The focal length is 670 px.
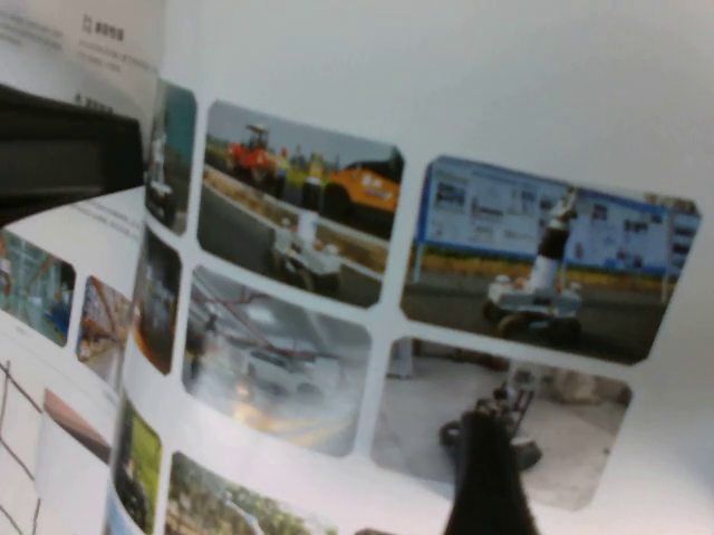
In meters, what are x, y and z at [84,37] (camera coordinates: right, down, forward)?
(-0.100, -0.090, 0.252)

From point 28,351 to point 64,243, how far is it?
0.222 ft

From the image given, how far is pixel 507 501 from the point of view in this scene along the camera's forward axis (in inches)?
3.45

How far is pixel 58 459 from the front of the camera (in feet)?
1.029

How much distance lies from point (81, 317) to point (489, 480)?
225 millimetres

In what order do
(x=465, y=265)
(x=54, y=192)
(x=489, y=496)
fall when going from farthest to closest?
1. (x=54, y=192)
2. (x=465, y=265)
3. (x=489, y=496)

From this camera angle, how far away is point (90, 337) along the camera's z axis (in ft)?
0.900

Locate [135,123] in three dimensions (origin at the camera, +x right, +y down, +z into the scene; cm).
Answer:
(-7.6, -5.5, 23.6)

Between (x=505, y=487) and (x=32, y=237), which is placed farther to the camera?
(x=32, y=237)

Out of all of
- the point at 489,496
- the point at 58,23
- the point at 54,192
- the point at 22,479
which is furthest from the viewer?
the point at 22,479

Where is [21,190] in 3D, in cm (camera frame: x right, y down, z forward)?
(-10.8, -3.0, 22.1)

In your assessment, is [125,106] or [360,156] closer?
[360,156]

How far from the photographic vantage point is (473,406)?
147mm

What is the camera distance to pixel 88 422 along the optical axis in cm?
28.8

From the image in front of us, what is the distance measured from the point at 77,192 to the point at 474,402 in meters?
0.157

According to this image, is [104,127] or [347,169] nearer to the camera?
[347,169]

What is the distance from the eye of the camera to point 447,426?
0.150 m

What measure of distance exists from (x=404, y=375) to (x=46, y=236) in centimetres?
19.9

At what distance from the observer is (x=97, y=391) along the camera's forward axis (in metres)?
0.278

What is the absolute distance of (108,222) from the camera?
0.256 metres

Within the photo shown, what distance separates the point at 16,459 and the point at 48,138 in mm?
198

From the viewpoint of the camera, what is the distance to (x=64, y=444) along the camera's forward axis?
1.009ft

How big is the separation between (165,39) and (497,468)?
18.2 centimetres
